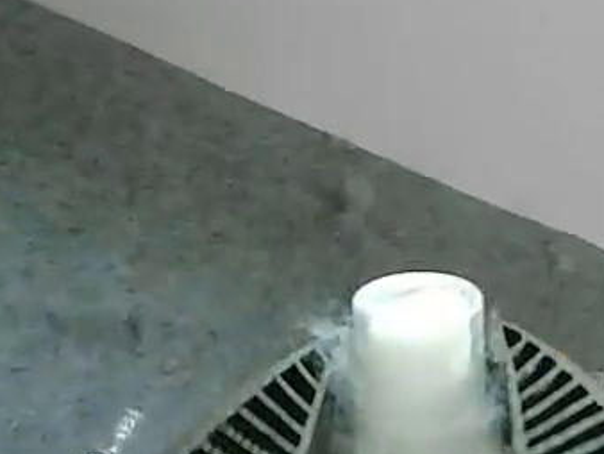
Between the surface at (333, 353) and the surface at (113, 167), the lens is nearest to the surface at (333, 353).
Comparing the surface at (176, 102) and the surface at (72, 431), the more distant object is the surface at (176, 102).
The surface at (540, 449) is at a depth of 10 centimeters.
Comparing how far the surface at (111, 410) and the surface at (583, 134) are from the camera, the nearer is the surface at (111, 410).
Taking depth into account, the surface at (111, 410) and the surface at (72, 431) are 2 centimeters apart.
